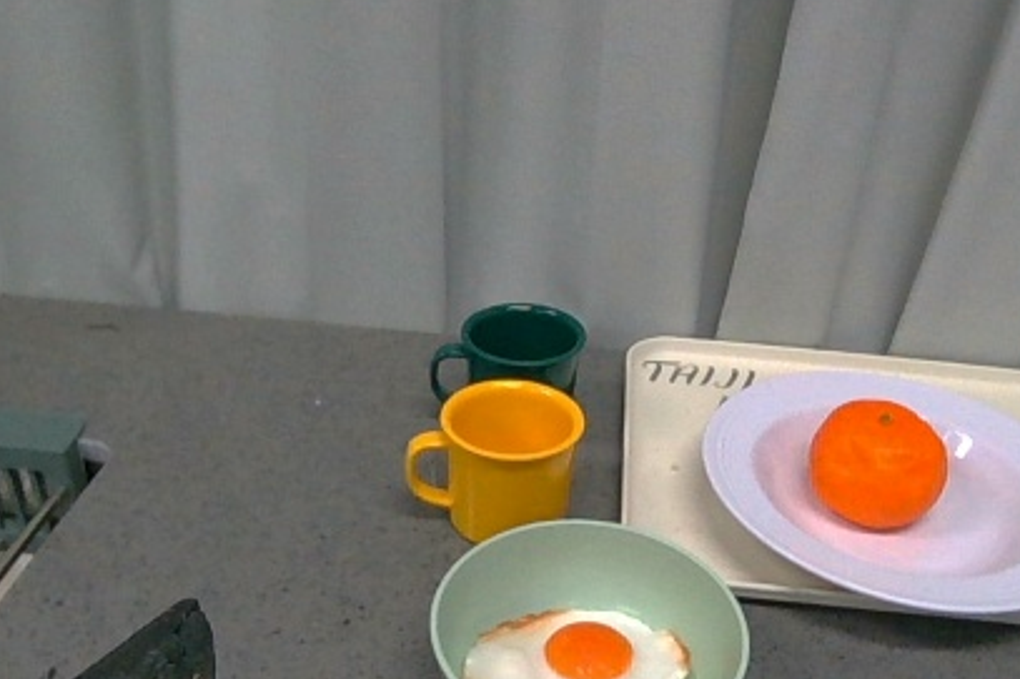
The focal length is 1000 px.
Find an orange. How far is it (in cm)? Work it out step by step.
Pixel: (878, 464)
Opposite edges: (810, 464), (946, 464)
Apparent size = 946 − 810 = 136 px
Physical size ≈ 7.2 cm
Distance = focal length × physical size / apparent size = 1000 × 7.2 / 136 = 52.9 cm
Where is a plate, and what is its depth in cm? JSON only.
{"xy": [1013, 534], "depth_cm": 57.8}
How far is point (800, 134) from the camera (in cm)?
63.8
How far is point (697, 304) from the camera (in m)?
0.74
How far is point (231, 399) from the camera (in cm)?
67.0
